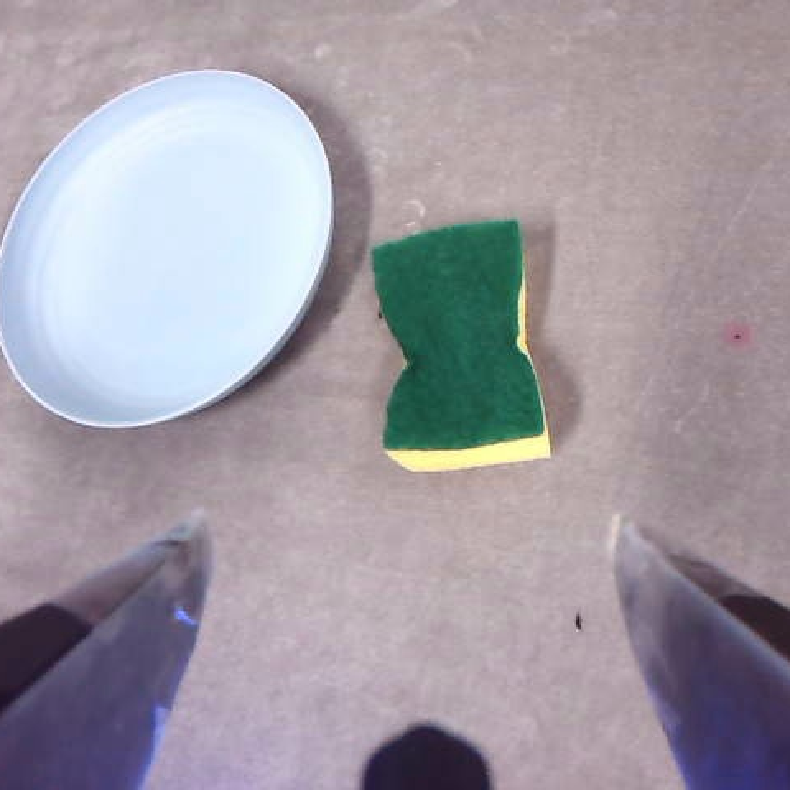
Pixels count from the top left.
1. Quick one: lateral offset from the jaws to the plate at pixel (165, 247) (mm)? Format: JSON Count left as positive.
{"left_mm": 135}
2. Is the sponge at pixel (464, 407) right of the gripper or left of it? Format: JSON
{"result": "right"}
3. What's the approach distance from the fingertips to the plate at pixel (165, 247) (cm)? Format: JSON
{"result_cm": 29.3}
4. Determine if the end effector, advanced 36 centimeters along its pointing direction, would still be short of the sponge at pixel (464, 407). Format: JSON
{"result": false}
